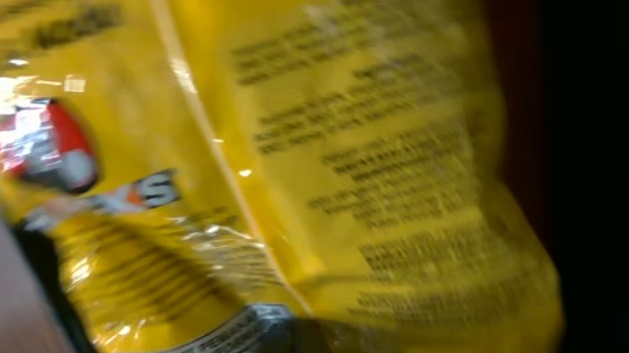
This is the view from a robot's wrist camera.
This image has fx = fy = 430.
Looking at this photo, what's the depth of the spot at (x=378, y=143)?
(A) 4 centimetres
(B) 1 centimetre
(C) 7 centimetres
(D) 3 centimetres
(C)
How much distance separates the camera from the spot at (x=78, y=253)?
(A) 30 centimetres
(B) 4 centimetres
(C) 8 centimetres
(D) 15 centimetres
(C)
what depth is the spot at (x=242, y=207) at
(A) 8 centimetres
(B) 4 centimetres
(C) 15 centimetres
(A)
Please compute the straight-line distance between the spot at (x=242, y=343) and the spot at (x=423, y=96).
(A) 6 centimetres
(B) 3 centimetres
(A)
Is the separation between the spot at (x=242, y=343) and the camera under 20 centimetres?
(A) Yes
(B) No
(A)
